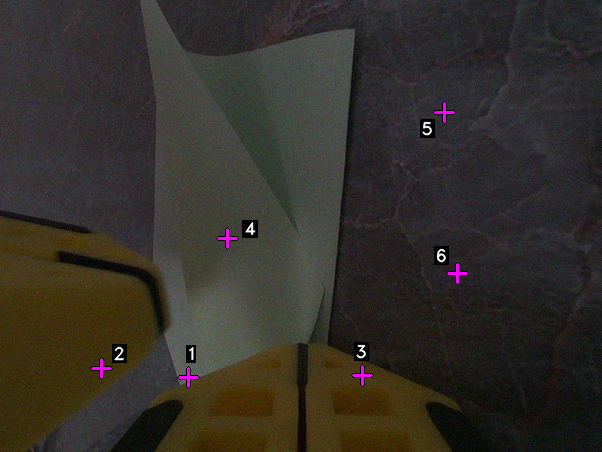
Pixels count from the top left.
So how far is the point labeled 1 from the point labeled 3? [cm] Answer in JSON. {"answer_cm": 9.2}
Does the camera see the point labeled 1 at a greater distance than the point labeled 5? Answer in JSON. {"answer": true}
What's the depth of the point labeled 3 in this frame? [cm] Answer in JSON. {"answer_cm": 7.3}
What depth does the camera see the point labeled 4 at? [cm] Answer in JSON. {"answer_cm": 10.7}
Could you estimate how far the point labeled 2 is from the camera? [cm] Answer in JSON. {"answer_cm": 6.2}
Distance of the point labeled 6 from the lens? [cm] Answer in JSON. {"answer_cm": 6.9}
